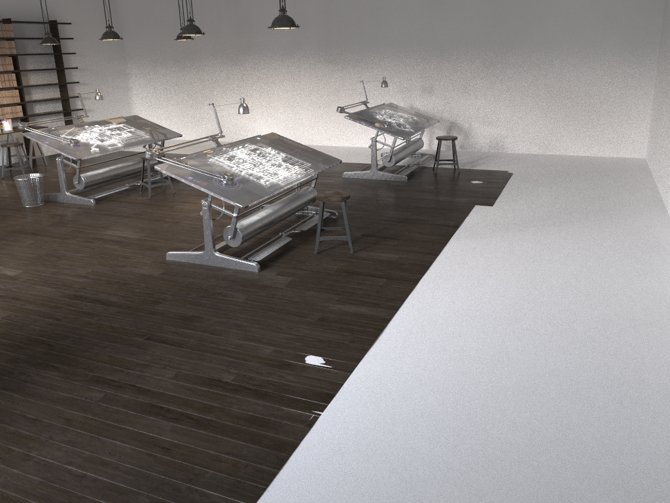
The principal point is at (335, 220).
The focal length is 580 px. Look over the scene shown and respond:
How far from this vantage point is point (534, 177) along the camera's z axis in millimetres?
8144

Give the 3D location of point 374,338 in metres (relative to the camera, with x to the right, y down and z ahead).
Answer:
(0.26, 0.77, 3.77)

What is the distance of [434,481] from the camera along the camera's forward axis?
8.30 feet

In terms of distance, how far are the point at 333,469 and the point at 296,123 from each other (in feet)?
31.0

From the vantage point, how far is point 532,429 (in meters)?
2.85

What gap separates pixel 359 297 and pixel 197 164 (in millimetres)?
1946

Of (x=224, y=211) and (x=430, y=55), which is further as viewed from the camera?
(x=430, y=55)

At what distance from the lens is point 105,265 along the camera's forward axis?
5240 millimetres

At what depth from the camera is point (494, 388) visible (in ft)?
10.5

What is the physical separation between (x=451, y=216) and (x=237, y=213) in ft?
8.48

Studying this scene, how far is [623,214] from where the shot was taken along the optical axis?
630cm

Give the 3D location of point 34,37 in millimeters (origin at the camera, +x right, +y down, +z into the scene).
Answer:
(-5393, -3289, 10395)

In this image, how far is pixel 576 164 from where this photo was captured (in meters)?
8.96

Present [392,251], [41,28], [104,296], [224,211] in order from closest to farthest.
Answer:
[104,296] → [224,211] → [392,251] → [41,28]

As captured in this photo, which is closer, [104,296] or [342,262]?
[104,296]

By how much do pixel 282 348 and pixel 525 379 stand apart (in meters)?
1.47

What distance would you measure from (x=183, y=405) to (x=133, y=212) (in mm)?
4312

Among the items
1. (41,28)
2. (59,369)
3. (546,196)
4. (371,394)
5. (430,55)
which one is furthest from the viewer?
(41,28)

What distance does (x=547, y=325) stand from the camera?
3.88 m

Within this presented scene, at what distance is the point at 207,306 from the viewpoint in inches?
170

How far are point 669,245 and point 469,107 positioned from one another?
5.34m

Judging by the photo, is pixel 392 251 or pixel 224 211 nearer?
pixel 224 211

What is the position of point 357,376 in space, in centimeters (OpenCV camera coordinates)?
(13, 90, 335)
